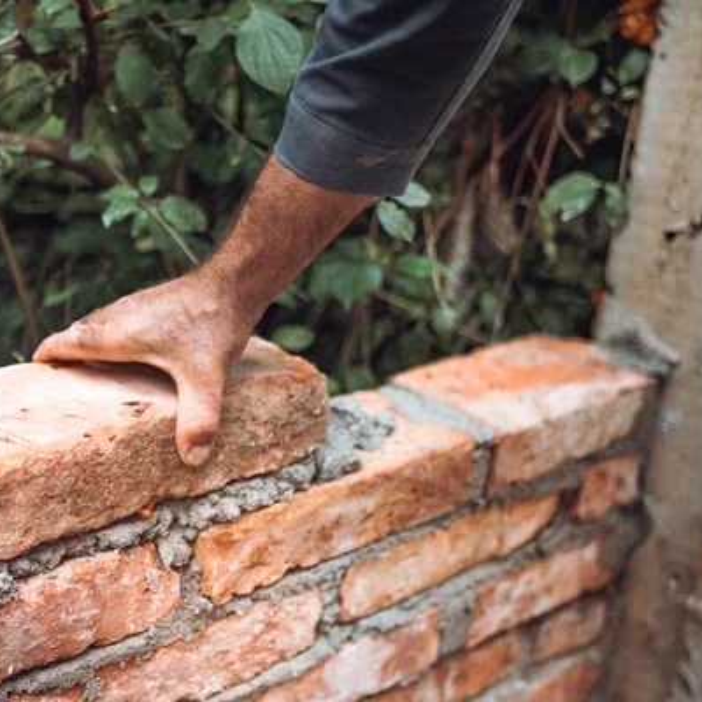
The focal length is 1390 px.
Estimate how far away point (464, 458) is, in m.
0.955
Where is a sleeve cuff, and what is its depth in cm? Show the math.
Position in the image: (343, 157)
Edge pixels: (278, 137), (409, 179)
Apparent span = sqrt((409 - 278)**2 + (179 - 137)**2) = 138 px
Actual span ~ 7.9 cm
Distance from the camera = focal length * actual span / apparent span = 1390 * 7.9 / 138 = 79.6 cm
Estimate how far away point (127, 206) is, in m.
1.001
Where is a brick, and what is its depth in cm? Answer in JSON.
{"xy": [93, 444], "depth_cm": 77.6}
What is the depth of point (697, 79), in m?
1.020
